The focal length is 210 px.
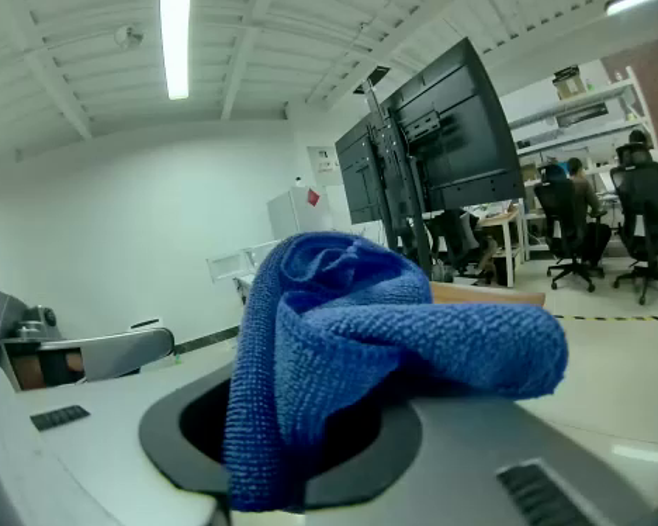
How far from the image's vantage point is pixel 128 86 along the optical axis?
1.108m

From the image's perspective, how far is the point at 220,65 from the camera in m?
1.460

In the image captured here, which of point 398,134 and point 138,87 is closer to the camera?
point 398,134

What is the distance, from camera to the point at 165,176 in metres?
1.868

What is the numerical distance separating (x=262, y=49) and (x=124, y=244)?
101.56 inches

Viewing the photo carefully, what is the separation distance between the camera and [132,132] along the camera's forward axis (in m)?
1.581

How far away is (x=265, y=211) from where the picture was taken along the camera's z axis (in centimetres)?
250.6

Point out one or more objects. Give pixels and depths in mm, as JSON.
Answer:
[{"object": "blue microfibre cloth", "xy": [340, 318], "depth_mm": 73}]

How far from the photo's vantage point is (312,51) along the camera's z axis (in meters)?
1.696

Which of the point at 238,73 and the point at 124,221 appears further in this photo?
the point at 124,221

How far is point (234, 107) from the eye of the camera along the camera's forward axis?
2215 mm

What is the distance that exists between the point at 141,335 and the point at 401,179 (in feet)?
4.060

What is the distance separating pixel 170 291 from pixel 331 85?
3385mm

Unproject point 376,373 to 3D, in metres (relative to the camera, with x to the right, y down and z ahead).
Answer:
(0.016, 0.037, 0.068)

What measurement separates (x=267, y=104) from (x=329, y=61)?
103.7cm

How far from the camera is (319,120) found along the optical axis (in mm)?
2742

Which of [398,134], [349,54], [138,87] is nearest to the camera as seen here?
[398,134]

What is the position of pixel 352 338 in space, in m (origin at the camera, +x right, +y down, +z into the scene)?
(0.008, 0.025, 0.070)
